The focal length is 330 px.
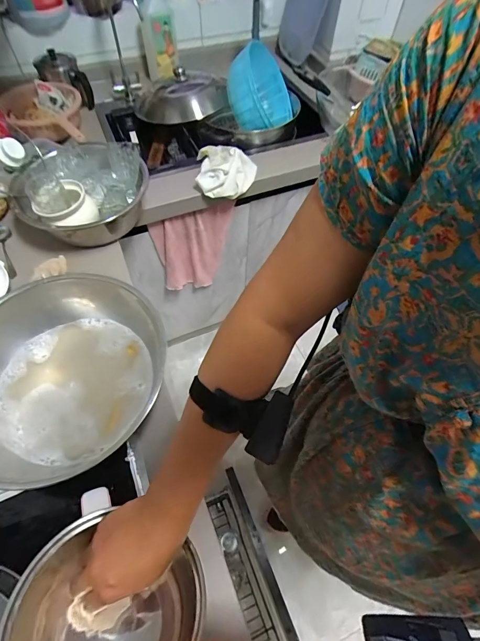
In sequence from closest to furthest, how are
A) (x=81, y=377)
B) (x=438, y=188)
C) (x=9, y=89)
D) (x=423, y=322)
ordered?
(x=438, y=188) < (x=423, y=322) < (x=81, y=377) < (x=9, y=89)

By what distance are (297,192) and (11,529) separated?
1.00 metres

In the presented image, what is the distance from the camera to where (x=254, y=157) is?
92.8 centimetres

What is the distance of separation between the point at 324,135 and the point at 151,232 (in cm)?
60.0

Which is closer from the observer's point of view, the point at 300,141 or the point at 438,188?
the point at 438,188

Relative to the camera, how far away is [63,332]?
0.60m

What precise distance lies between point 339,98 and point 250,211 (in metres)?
0.40

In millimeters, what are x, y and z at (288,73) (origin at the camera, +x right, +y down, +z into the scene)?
(146, -736, 983)

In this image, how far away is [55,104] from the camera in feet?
3.13

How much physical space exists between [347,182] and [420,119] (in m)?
0.06

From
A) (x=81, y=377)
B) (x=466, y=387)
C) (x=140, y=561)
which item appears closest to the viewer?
(x=466, y=387)

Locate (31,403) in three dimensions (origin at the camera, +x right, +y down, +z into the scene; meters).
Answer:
(-0.337, 0.134, 0.533)

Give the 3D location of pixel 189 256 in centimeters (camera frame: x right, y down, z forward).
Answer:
(-15.5, -19.7, 101.4)

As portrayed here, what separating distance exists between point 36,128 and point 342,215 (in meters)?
0.93

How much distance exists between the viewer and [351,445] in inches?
13.15

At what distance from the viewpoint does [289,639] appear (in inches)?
27.53

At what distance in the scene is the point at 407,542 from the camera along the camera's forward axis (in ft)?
1.00

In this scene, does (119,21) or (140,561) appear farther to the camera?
(119,21)

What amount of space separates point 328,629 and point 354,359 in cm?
116.2

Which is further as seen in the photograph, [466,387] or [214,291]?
[214,291]

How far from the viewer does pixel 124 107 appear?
1.05m

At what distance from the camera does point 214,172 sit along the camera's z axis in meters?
0.82

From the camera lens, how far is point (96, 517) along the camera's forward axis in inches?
14.02
